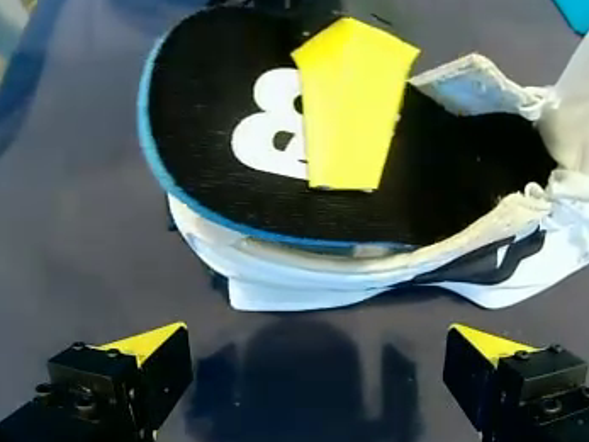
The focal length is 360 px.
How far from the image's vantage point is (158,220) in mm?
221

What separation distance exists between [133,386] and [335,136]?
75 millimetres

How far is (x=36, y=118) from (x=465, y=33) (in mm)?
395

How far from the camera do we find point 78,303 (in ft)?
0.676

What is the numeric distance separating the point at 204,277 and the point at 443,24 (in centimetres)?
28.7

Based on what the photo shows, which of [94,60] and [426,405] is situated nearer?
[426,405]

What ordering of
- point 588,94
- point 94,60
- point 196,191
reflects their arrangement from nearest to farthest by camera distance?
point 196,191
point 588,94
point 94,60

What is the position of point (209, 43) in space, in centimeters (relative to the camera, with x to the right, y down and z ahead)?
(-2.0, -4.0, 7.3)

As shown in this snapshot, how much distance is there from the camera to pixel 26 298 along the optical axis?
206 mm

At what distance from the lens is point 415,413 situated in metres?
0.183

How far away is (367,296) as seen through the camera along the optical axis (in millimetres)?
197

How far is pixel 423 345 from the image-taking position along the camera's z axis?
7.65 inches

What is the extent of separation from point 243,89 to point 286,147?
1.6cm

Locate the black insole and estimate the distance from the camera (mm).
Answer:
(262, 140), 77 mm

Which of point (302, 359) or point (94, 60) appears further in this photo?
point (94, 60)

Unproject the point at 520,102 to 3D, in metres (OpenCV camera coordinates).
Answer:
(0.092, -0.048, 0.120)

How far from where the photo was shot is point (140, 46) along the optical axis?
266 mm

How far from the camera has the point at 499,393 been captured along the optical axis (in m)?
0.067
